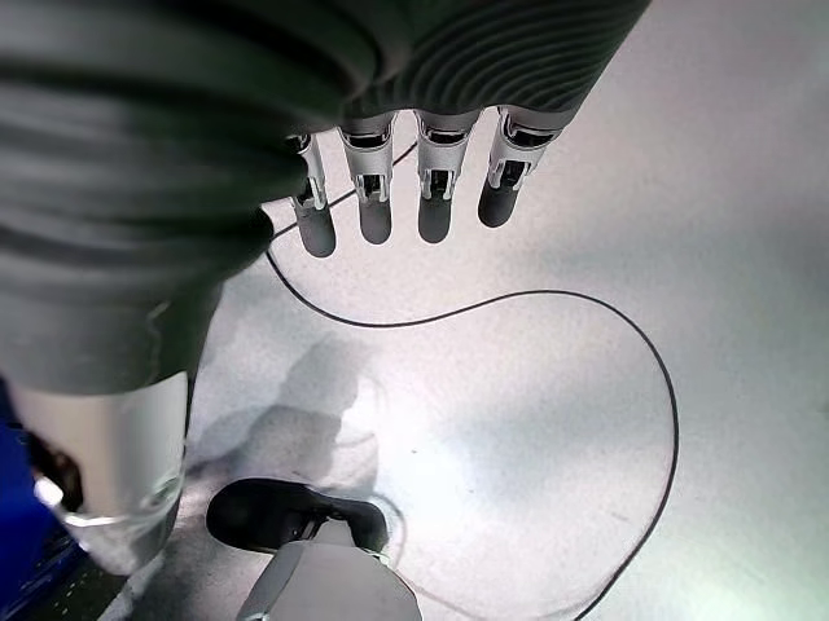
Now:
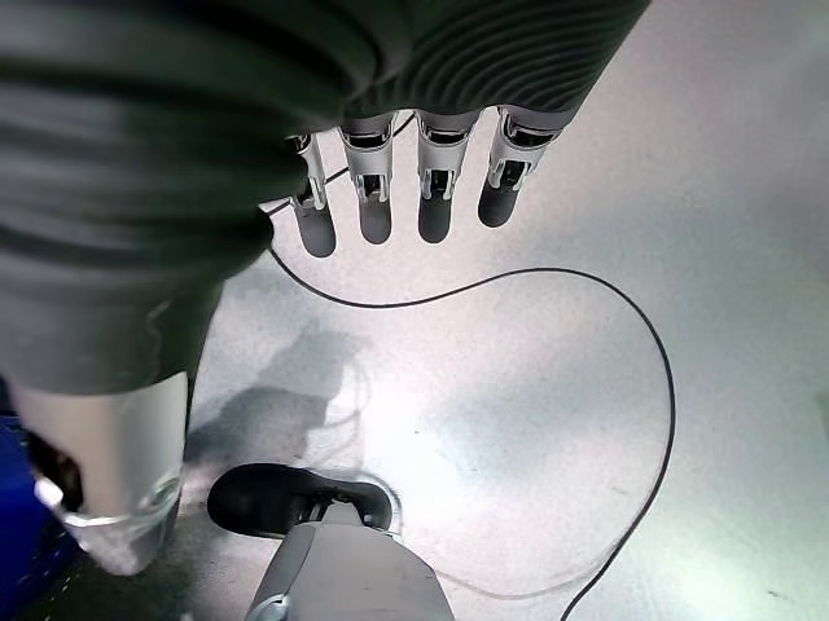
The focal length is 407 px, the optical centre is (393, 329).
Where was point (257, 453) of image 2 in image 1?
[256, 468]
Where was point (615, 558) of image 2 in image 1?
[614, 585]
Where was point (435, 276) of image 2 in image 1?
[437, 296]
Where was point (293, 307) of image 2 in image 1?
[297, 326]
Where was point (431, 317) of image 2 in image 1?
[432, 337]
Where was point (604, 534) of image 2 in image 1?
[603, 562]
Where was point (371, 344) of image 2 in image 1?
[371, 364]
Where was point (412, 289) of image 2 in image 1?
[413, 309]
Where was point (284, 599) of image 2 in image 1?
[264, 618]
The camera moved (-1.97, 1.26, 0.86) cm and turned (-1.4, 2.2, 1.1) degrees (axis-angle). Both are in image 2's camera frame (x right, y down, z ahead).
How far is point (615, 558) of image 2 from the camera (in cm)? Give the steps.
Match in image 1: (614, 585)
Lens distortion: small
Corrected for the turn = (614, 585) rotated by (1.4, -2.2, -1.1) degrees = (596, 563)
Disparity in x = 596 - 615 = -19 px
Pixels from centre = 596 - 393 = 203 px
Depth = (focal length * move right - pixels from centre * move ahead) / disparity = (407 * (-1.97) - 203 * 0.86) / (-19) = (-801.79 - 174.58) / (-19) = -976.37 / (-19) = 51.4 cm
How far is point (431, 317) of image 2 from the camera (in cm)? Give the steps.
Match in image 1: (432, 337)
Lens distortion: small
Corrected for the turn = (432, 337) rotated by (1.4, -2.2, -1.1) degrees = (416, 326)
Disparity in x = 416 - 431 = -15 px
Pixels from centre = 416 - 393 = 23 px
Depth = (focal length * move right - pixels from centre * move ahead) / disparity = (407 * (-1.97) - 23 * 0.86) / (-15) = (-801.79 - 19.78) / (-15) = -821.57 / (-15) = 54.8 cm
